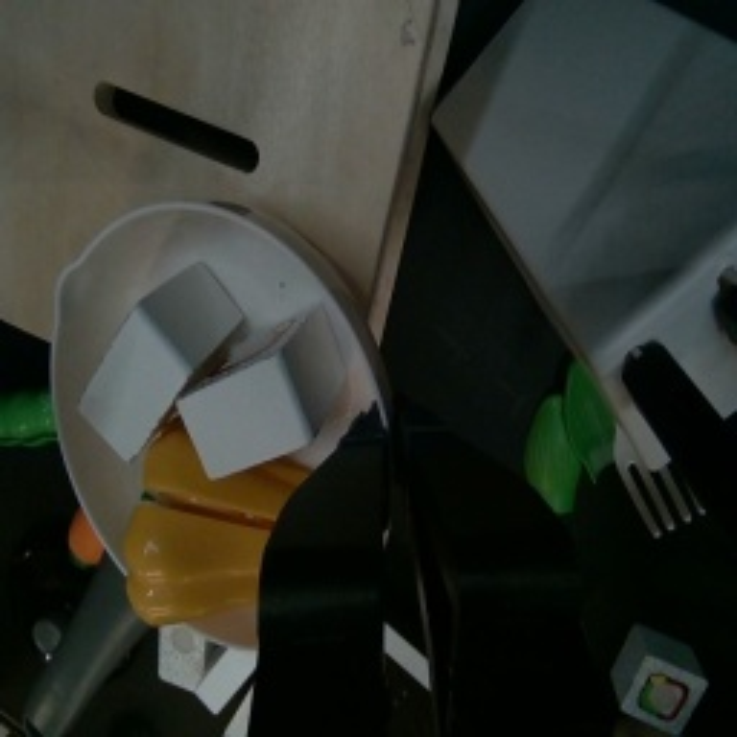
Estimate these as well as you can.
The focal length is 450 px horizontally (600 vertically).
- the point at x=332, y=603 camera distance: 70 millimetres.
- the point at x=352, y=476 depth: 96 millimetres.
- Euclidean the point at x=352, y=476–the point at x=496, y=577: 36 millimetres.
- the point at x=292, y=531 z distance from camera: 78 millimetres.
- estimated depth of the point at x=292, y=600: 70 millimetres.
- depth of the point at x=496, y=577: 70 millimetres.
- the point at x=292, y=600 → the point at x=513, y=516 length: 39 millimetres.
